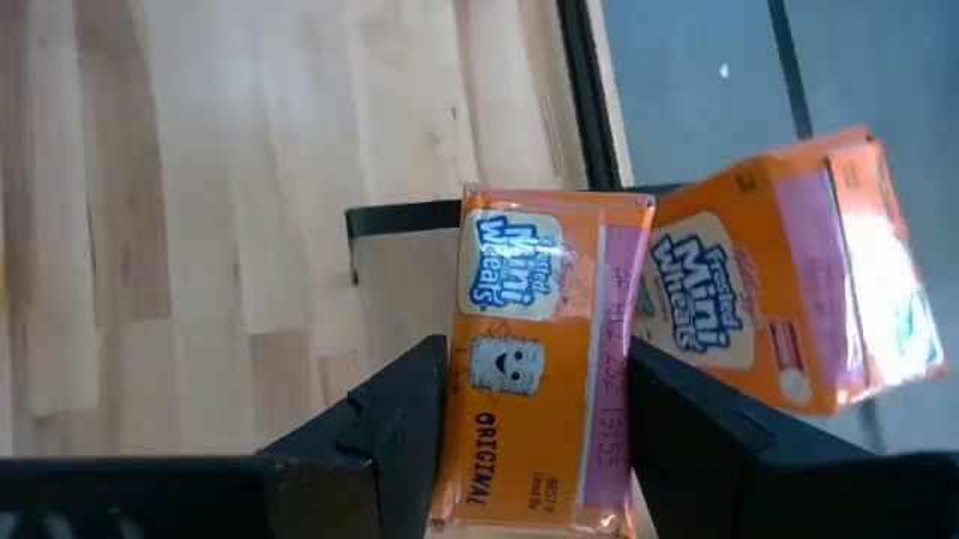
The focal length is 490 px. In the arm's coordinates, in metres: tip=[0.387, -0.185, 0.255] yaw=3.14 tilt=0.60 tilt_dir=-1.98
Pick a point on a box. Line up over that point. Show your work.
Box: at (534, 360)
Where the gripper would land: (536, 352)
Error right in the picture ≈ -0.006 m
Error up in the picture ≈ -0.001 m
Picture right, in the arm's axes = (cos(yaw), sin(yaw)) = (cos(3.14), sin(3.14)) = (-1.000, 0.002)
Picture up, in the arm's axes = (-sin(yaw), cos(yaw)) = (-0.002, -1.000)
Move = error right × picture right + error up × picture up = -0.006 × (-1.000, 0.002) + (-0.001) × (-0.002, -1.000) = (0.006, 0.001) m
Goal = tip + move = (0.387, -0.185) + (0.006, 0.001) = (0.393, -0.184) m
Length of the move = √(0.006² + 0.001²) = 0.006 m
Already lined up (within 0.02 m)? 0.006 < 0.02, so yes
